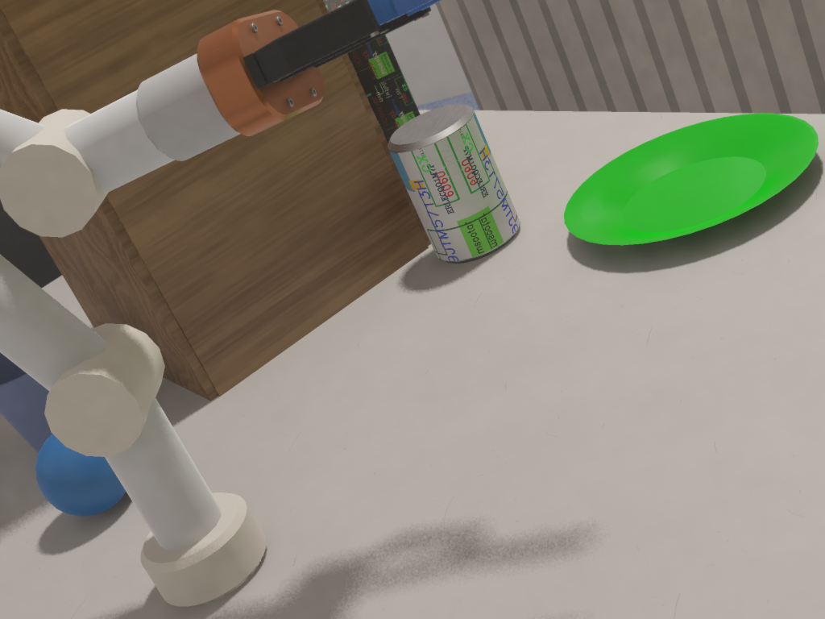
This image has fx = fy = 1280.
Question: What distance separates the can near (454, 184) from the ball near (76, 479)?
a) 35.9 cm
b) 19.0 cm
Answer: a) 35.9 cm

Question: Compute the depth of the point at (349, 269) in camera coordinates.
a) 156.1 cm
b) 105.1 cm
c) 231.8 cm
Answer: b) 105.1 cm

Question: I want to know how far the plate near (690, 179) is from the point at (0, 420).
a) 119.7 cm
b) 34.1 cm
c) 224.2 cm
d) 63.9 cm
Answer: d) 63.9 cm

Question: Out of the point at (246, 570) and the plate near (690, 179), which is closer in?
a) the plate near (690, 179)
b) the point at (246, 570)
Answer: b) the point at (246, 570)

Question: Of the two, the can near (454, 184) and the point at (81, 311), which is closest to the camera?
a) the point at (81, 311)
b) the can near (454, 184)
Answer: b) the can near (454, 184)

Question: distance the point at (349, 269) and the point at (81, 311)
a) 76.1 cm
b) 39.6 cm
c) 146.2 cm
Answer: b) 39.6 cm

